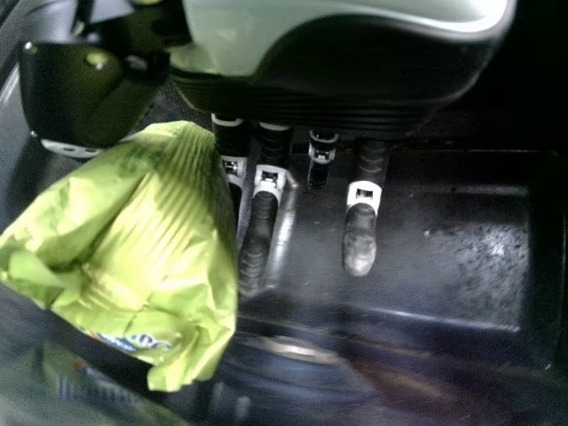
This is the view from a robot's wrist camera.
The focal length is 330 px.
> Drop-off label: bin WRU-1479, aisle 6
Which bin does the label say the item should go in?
The label says it should go in bin WRU-1479.
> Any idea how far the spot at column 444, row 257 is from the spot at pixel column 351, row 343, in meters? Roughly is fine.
0.11
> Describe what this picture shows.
A crumpled bright green packet is on the left, beside several dark finger-like parts with white bands, above a glossy dark surface.
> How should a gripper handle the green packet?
Hold it gently so that the thin wrapper doesn't tear and the contents aren't crushed.
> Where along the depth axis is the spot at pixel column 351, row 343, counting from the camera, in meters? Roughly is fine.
0.26
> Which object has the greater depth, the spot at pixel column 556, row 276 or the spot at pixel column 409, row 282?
spot at pixel column 409, row 282
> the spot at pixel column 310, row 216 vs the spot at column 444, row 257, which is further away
spot at pixel column 310, row 216
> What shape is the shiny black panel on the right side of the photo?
It is roughly rectangular.
